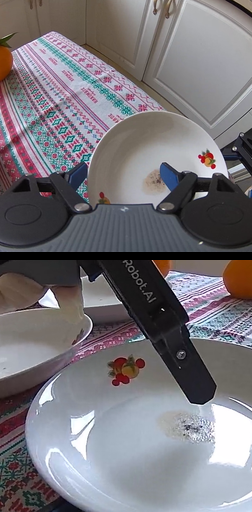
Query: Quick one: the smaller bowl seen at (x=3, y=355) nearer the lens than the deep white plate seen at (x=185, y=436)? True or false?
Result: false
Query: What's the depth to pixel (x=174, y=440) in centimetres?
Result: The camera is 17.4 centimeters from pixel (x=174, y=440).
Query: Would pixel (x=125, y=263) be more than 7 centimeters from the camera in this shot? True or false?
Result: true
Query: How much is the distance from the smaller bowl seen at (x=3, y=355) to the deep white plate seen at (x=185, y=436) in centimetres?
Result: About 23.7 centimeters.
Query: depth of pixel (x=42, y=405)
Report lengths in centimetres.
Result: 17.0 centimeters, roughly.
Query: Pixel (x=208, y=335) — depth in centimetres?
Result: Estimated at 35.6 centimeters.
